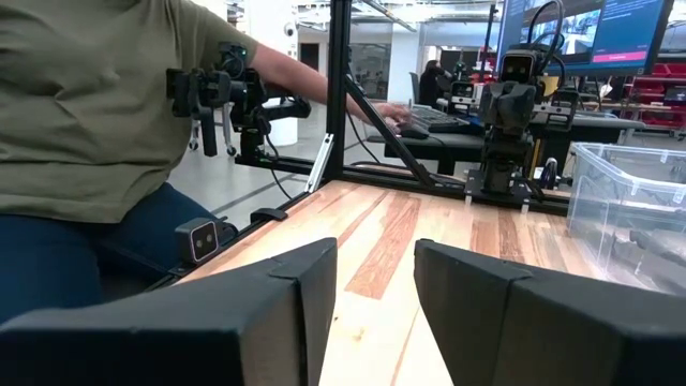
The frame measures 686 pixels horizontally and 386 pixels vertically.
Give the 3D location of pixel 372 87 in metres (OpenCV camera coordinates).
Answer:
(0.374, -1.462, 4.691)

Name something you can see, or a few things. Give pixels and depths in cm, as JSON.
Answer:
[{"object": "olive shirt", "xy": [97, 118], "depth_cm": 52.7}]

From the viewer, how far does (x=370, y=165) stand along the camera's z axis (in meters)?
0.90

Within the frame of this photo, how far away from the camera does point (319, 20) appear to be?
4.36m

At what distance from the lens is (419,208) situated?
0.68 m

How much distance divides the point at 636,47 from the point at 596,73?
12.2cm

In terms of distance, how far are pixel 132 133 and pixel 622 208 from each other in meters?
0.70

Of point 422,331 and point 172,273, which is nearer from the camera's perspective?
point 422,331

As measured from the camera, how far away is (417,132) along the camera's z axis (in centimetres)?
104.4

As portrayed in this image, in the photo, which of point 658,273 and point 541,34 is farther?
point 541,34

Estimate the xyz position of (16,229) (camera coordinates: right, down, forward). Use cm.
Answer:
(-45.4, 4.6, 48.0)

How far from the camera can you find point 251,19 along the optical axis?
3481 millimetres

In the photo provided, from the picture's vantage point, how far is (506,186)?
71.8 cm

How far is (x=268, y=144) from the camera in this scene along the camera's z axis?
3.486 feet

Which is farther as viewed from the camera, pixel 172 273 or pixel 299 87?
pixel 299 87

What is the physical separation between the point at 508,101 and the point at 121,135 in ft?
1.95

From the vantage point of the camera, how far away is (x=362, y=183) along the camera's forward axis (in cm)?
80.4

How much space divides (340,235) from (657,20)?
84.4 cm
